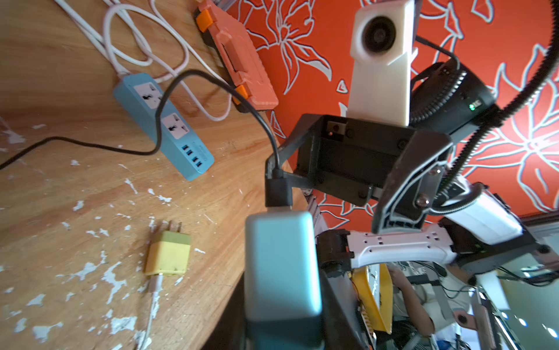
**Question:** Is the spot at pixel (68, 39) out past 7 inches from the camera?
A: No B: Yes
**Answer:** B

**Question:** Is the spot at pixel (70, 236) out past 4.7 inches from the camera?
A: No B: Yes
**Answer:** B

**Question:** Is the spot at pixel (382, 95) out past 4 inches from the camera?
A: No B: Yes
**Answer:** B

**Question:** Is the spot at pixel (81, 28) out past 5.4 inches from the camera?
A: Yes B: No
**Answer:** A

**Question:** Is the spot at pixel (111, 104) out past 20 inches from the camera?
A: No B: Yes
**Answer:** A

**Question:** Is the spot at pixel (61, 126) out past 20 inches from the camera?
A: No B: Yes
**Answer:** A

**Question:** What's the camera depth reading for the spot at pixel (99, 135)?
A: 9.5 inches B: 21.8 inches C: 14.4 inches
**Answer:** A

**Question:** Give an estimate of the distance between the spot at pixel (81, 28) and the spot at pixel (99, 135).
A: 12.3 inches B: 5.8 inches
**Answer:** B

